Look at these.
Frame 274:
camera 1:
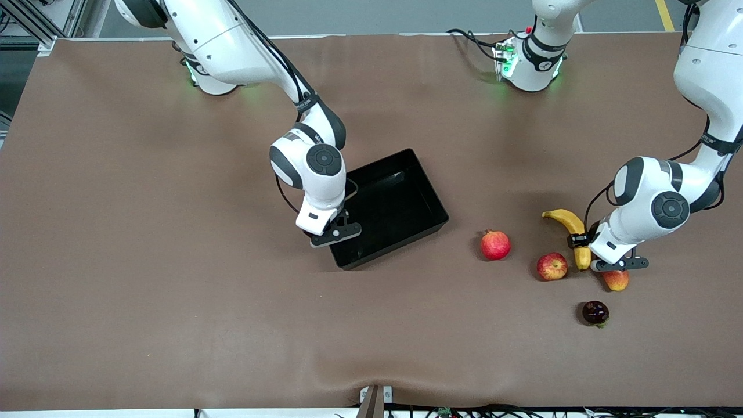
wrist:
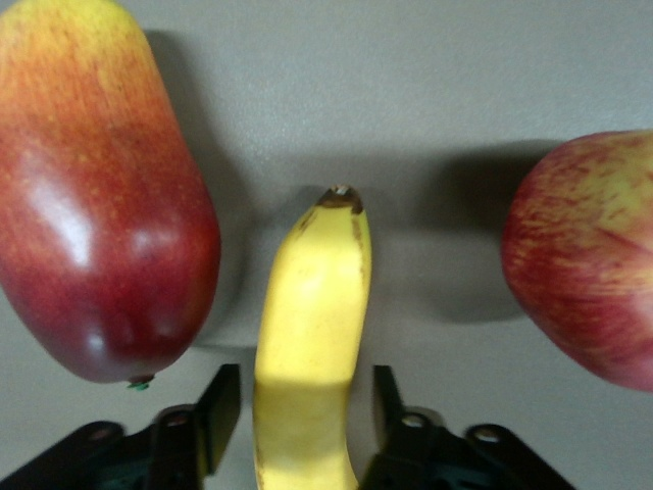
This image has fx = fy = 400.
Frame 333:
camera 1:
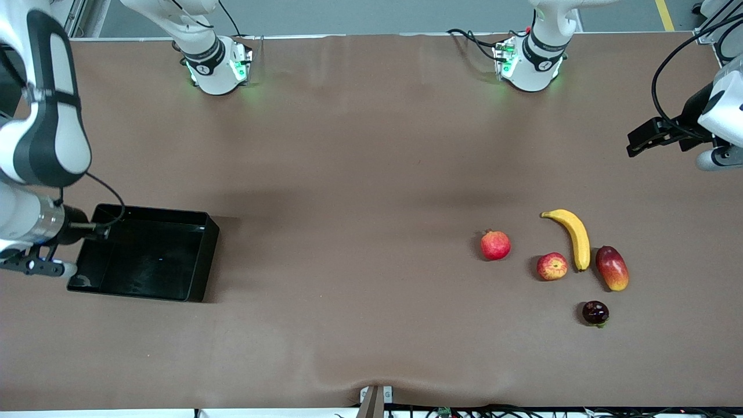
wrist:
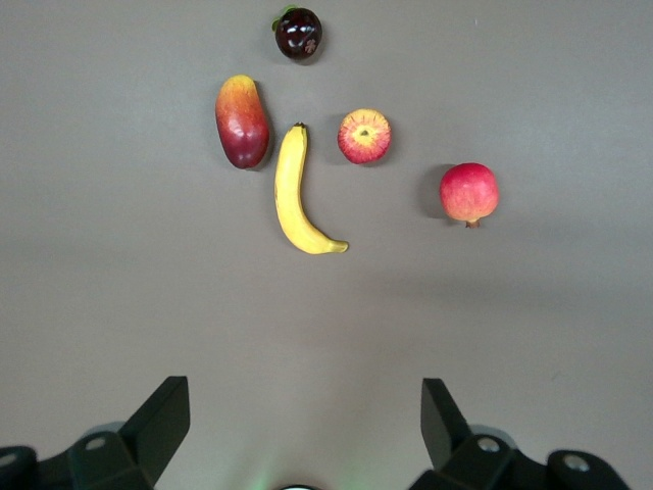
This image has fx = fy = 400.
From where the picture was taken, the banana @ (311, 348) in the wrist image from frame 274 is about 12.6 centimeters away.
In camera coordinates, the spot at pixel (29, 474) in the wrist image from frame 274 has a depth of 9.2 centimeters.
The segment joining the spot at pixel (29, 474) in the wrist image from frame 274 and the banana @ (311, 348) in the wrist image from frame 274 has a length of 7.6 centimeters.
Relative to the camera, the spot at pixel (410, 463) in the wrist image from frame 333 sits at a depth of 67.0 centimeters.
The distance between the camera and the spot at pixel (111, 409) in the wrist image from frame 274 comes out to 17.6 centimeters.
